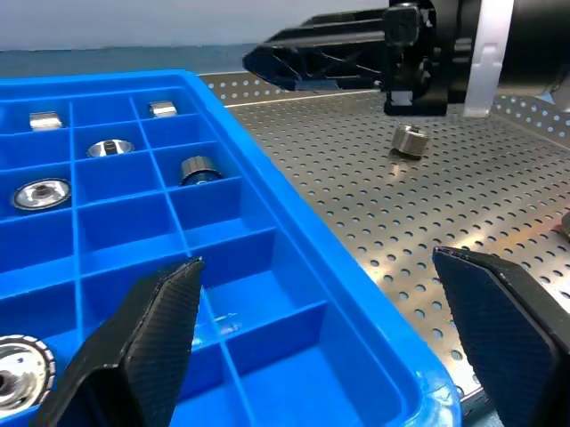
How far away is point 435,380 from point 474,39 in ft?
0.409

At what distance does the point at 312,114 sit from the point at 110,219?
0.981ft

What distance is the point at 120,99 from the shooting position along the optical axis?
0.288m

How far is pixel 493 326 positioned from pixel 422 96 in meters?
0.107

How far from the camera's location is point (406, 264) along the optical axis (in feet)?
0.817

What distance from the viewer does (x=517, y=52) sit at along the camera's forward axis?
0.425ft

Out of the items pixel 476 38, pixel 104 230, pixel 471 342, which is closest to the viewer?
pixel 471 342

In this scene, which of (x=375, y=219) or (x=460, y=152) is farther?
(x=460, y=152)

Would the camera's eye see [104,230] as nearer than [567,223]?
Yes

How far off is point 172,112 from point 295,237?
0.190 m

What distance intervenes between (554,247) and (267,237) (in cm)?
23.7

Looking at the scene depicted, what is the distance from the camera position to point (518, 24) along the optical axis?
126 mm

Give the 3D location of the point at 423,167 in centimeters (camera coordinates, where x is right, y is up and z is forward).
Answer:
(14.2, 5.1, 36.0)

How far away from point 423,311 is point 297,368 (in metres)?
0.095

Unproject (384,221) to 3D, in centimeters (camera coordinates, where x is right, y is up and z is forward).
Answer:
(8.0, -0.4, 28.4)

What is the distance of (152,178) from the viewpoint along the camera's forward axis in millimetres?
248

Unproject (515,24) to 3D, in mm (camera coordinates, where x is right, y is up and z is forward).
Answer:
(84, 71, 126)

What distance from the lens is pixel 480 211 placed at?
12.05 inches

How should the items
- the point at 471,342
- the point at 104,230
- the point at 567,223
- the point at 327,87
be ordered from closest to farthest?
the point at 471,342 < the point at 327,87 < the point at 104,230 < the point at 567,223

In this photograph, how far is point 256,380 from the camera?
16.2 cm

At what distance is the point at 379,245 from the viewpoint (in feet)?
0.870

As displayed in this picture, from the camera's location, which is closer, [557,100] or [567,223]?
[557,100]

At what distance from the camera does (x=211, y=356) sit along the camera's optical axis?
140 millimetres
